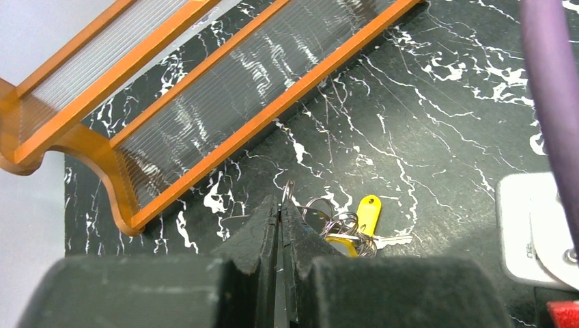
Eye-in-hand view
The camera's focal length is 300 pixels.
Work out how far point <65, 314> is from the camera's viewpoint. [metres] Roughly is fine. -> It's 0.03 metres away.
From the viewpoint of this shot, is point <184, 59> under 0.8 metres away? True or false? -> true
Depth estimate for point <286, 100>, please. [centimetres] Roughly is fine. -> Roughly 37 centimetres.
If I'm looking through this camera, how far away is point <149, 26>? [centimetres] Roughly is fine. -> Close to 31 centimetres.
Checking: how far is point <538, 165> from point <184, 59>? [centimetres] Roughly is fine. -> I get 53 centimetres.
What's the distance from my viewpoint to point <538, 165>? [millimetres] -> Point <538, 165> sits about 254 millimetres away.
